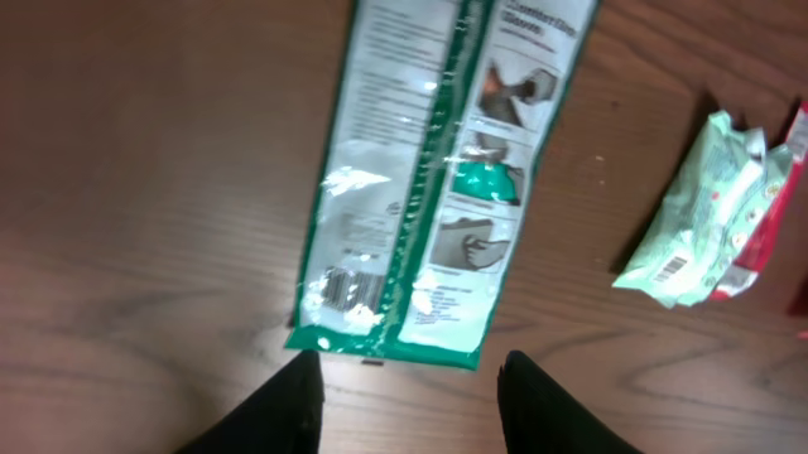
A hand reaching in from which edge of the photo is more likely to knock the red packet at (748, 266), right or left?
right
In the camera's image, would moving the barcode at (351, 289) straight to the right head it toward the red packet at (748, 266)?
yes
